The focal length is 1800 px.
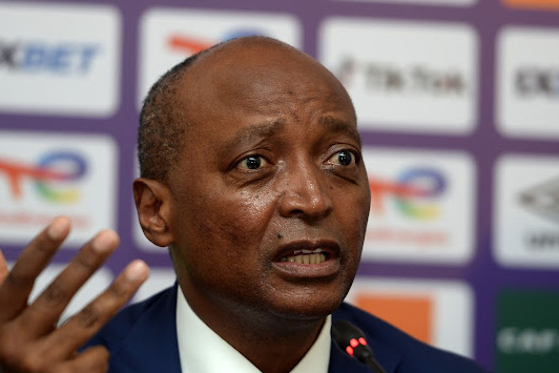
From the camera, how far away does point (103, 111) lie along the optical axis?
5586 millimetres

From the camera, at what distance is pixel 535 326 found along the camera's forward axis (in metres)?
5.82

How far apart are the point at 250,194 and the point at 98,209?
2603 millimetres

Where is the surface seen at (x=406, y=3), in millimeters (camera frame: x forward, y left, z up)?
(5801, -407, 587)

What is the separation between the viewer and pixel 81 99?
559 cm

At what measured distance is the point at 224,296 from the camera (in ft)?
10.2

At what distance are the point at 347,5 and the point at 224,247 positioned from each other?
2815 millimetres

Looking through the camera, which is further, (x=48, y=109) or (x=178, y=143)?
(x=48, y=109)

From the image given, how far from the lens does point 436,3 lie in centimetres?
583

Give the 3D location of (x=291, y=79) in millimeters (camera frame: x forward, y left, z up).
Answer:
(3119, -21, 185)

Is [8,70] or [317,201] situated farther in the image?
[8,70]

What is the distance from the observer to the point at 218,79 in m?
3.17

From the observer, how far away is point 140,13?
5644mm

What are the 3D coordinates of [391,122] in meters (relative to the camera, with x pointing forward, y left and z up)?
(5.73, -0.36, 0.20)

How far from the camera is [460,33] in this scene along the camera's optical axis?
583 cm

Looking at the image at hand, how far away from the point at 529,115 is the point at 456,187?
13.7 inches

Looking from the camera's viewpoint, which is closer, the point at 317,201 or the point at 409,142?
the point at 317,201

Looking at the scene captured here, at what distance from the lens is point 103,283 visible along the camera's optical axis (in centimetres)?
553

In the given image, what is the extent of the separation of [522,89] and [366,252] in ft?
2.49

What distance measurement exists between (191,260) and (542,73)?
2.91 meters

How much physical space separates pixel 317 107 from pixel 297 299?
0.37 m
